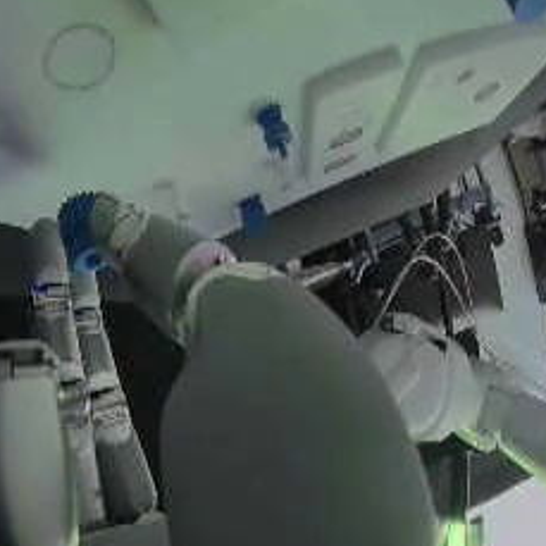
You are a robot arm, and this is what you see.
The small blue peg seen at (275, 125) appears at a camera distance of 0.17 m.
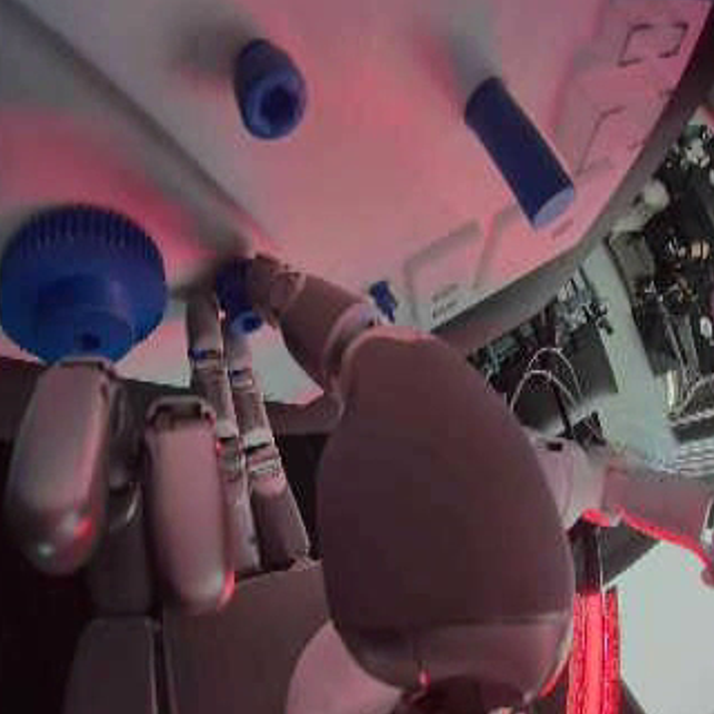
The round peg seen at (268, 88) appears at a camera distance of 0.05 m.
